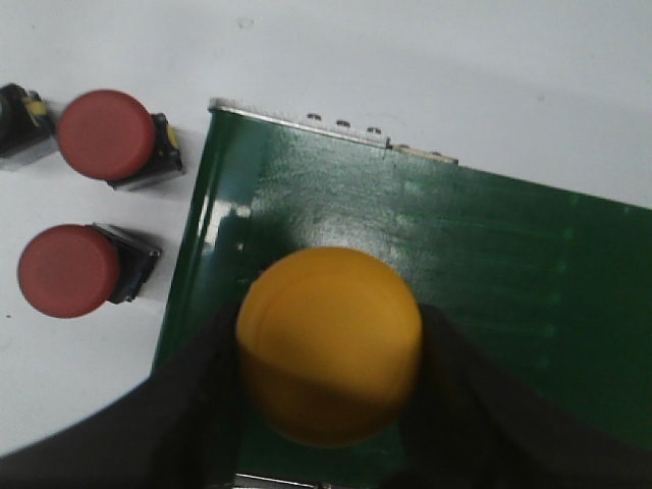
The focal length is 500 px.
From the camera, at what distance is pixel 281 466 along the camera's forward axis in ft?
0.71

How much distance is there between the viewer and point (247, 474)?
0.21 m

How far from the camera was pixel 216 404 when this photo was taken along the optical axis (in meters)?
0.09

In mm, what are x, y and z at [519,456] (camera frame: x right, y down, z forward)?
(25, 30, 65)

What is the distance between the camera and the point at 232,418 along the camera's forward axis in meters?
0.10

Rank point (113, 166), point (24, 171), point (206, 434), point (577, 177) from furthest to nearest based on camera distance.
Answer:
point (577, 177) > point (24, 171) > point (113, 166) > point (206, 434)

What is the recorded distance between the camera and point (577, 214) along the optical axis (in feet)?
0.77

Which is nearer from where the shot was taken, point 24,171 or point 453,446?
point 453,446

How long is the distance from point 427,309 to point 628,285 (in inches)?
6.49

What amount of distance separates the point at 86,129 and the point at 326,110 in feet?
0.43

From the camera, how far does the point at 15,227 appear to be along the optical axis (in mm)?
273

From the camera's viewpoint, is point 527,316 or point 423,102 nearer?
point 527,316

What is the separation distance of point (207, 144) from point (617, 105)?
0.830 feet

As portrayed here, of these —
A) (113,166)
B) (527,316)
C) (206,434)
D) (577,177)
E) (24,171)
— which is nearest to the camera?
(206,434)

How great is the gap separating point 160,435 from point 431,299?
0.17 meters

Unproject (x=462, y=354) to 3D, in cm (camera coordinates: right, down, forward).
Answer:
(2.6, 2.5, 9.6)

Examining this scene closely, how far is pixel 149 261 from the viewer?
0.26 m

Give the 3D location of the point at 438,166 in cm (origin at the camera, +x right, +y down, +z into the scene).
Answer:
(5.1, -2.5, 22.7)

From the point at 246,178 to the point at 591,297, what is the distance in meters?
0.17

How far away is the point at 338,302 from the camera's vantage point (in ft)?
0.35

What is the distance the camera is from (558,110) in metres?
0.31

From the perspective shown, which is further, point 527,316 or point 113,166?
point 527,316
